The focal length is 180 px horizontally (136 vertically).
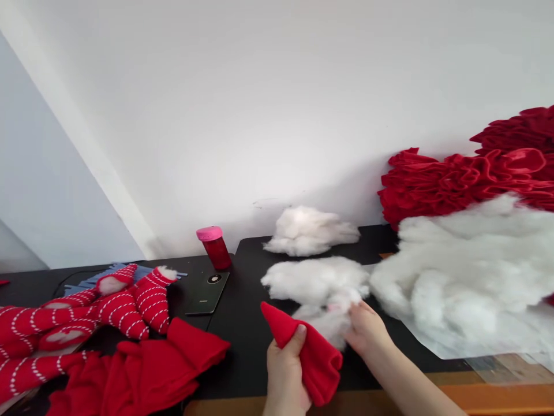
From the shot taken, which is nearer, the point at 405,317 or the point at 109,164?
the point at 405,317

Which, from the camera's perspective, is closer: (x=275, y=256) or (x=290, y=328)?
(x=290, y=328)

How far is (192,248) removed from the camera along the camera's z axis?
91.9cm

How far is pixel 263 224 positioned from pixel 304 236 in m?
0.212

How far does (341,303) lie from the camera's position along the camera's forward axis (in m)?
0.313

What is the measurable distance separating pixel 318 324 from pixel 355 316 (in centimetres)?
6.2

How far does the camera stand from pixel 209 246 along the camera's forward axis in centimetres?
56.2

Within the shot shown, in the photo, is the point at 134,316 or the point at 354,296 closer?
the point at 354,296

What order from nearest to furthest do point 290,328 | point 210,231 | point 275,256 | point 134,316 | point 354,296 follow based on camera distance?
point 290,328, point 354,296, point 134,316, point 210,231, point 275,256

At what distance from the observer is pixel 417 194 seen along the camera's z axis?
52.1 cm

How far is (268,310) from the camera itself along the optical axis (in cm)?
30.7

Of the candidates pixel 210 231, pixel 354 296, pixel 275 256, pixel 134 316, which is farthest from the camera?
pixel 275 256

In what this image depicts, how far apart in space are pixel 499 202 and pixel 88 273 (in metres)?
1.195

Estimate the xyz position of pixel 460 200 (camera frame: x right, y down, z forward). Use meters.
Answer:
(0.416, -0.023, 0.429)

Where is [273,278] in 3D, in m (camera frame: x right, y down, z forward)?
(-0.009, 0.233, 0.453)

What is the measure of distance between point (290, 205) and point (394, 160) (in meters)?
0.414

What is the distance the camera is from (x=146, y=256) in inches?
27.96

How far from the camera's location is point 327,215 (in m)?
0.601

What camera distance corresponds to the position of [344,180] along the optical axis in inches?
31.01

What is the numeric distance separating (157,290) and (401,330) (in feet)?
1.807

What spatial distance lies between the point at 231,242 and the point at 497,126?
3.160ft

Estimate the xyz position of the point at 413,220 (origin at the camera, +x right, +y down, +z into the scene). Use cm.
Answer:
(35.6, 4.5, 49.1)

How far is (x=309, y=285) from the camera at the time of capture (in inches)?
15.87
